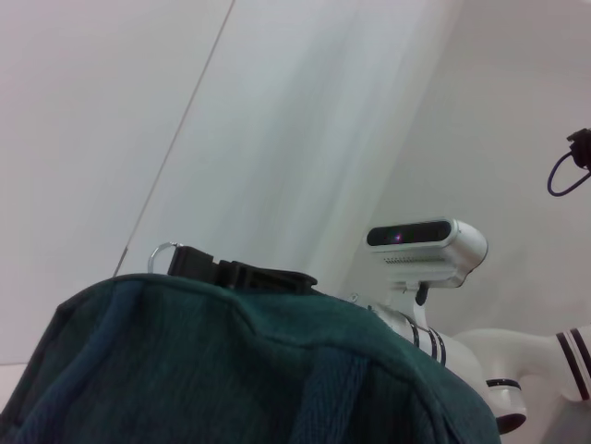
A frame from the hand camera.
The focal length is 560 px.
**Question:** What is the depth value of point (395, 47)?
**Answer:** Roughly 120 cm

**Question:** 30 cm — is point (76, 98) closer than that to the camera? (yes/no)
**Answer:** No

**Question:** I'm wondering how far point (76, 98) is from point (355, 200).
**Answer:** Roughly 95 cm

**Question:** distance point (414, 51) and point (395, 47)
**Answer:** Roughly 15 cm

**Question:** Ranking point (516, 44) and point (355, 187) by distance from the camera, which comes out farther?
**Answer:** Point (516, 44)

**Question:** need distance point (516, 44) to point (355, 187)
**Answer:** Roughly 66 cm

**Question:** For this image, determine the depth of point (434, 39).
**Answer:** Roughly 142 cm

